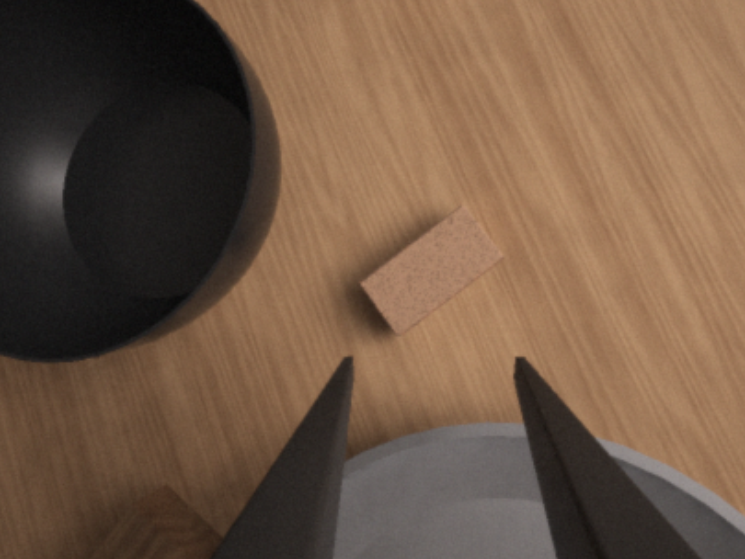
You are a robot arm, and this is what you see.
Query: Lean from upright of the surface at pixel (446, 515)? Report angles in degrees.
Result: 89
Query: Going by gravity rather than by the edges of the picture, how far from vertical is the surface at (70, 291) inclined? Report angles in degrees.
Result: 34
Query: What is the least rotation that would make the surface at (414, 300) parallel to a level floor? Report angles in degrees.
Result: 0
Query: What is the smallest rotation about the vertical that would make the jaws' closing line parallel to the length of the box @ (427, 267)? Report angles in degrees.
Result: 37
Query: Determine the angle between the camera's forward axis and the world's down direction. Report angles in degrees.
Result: 13
